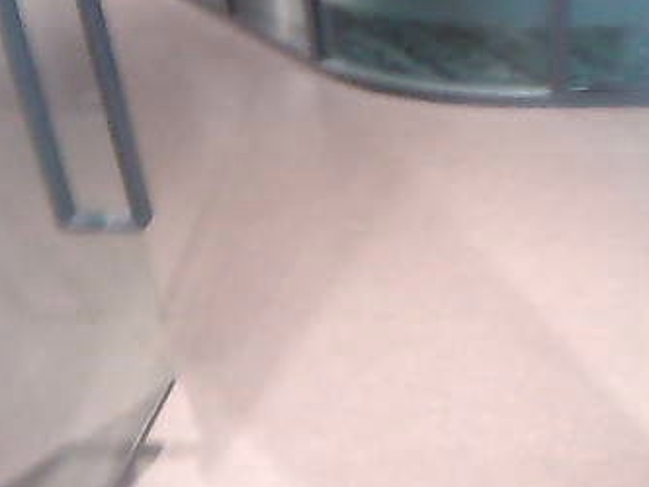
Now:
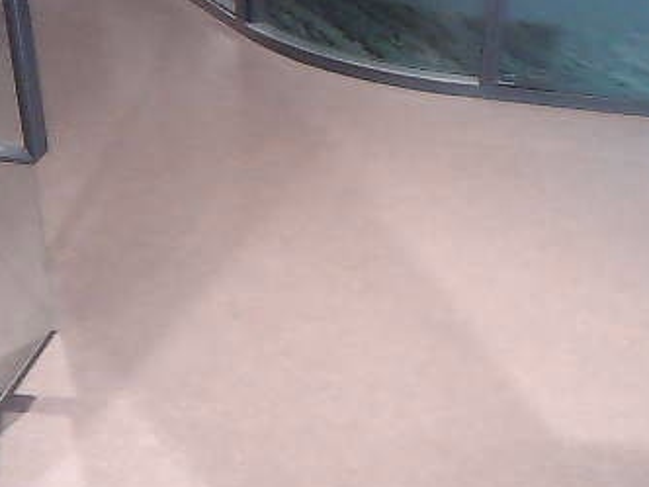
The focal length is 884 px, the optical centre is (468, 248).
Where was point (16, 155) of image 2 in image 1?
[125, 226]
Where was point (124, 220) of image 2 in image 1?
[227, 266]
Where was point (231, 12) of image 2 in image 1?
[305, 52]
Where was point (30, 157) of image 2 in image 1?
[138, 226]
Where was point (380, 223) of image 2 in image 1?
[467, 245]
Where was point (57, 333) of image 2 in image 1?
[178, 380]
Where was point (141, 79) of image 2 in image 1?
[230, 126]
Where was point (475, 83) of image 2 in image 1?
[548, 92]
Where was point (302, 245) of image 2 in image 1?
[394, 274]
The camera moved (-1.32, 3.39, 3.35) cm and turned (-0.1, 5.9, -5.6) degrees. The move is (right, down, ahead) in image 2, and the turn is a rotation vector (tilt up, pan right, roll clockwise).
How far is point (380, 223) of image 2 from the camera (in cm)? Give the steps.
Same point in image 1: (467, 245)
Lens distortion: small
With the camera's turn undone = (467, 245) rotated by (0.1, -5.9, 5.6) degrees = (376, 239)
Parallax in y = 239 - 223 = 16 px
Pixels from centre = 239 - 248 = -9 px
Depth = (focal length * move down - pixels from centre * move ahead) / parallax = (884 * 3.39 - (-9) * 3.35) / 16 = (2996.76 - (-30.15)) / 16 = 3026.91 / 16 = 189.2 cm
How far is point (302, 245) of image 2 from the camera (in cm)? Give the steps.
Same point in image 1: (394, 274)
Lens distortion: small
With the camera's turn undone = (394, 274) rotated by (0.1, -5.9, 5.6) degrees = (299, 261)
Parallax in y = 261 - 245 = 16 px
Pixels from centre = 261 - 248 = 13 px
Depth = (focal length * move down - pixels from centre * move ahead) / parallax = (884 * 3.39 - 13 * 3.35) / 16 = (2996.76 - 43.55) / 16 = 2953.21 / 16 = 184.6 cm
